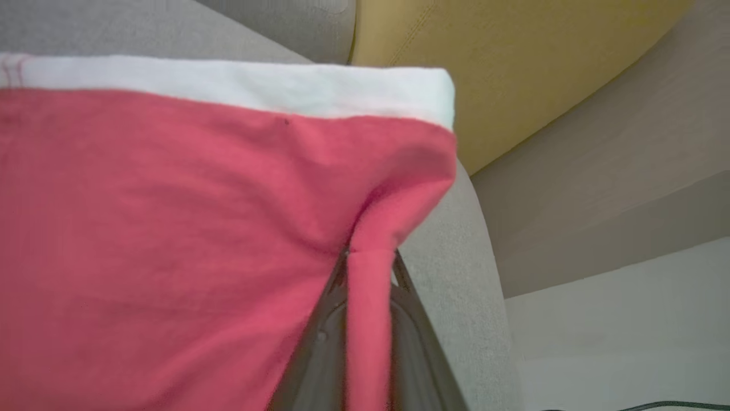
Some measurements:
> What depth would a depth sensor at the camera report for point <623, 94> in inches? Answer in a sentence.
The depth at point <623, 94> is 15 inches.
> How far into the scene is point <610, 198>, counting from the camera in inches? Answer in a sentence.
Measured from the camera, point <610, 198> is 15 inches away.
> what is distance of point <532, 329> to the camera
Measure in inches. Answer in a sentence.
The z-distance from the camera to point <532, 329> is 27 inches.
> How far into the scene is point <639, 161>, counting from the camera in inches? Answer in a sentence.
Measured from the camera, point <639, 161> is 14 inches away.
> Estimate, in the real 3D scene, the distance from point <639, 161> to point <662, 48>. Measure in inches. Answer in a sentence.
Measured point to point, point <639, 161> and point <662, 48> are 6 inches apart.
